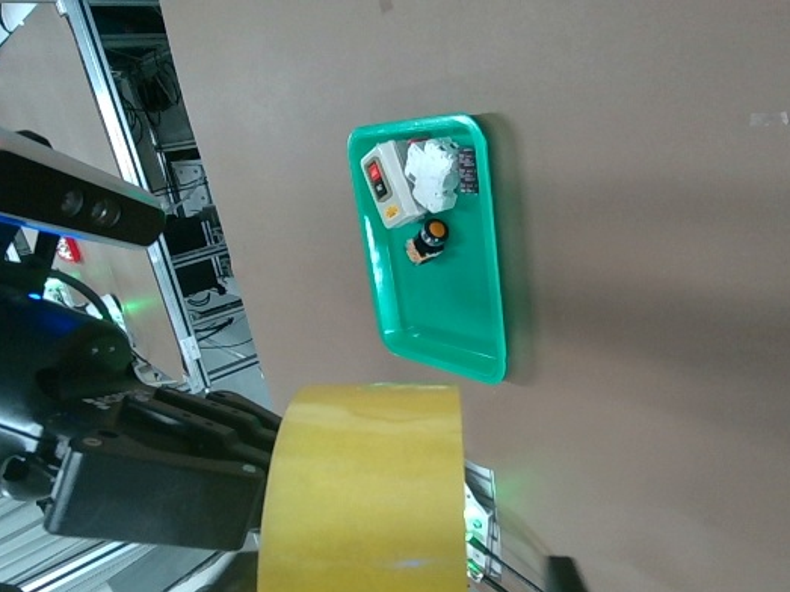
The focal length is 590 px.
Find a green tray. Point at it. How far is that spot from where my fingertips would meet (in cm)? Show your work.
Where the fingertips would meet: at (407, 577), depth ≈ 16.4 cm
Green tray: at (440, 305), depth ≈ 84.2 cm
Ahead = object depth - fingertip depth = 84.2 - 16.4 = 67.8 cm
Right of the fingertips ≈ 0.2 cm
Down from the fingertips ≈ -14.5 cm
Distance = √(ahead² + right² + down²) = √(67.8² + 0.2² + (-14.5)²) = 69.3 cm
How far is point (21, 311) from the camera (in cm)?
21.1
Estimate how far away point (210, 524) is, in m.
0.20
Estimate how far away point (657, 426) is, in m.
0.64
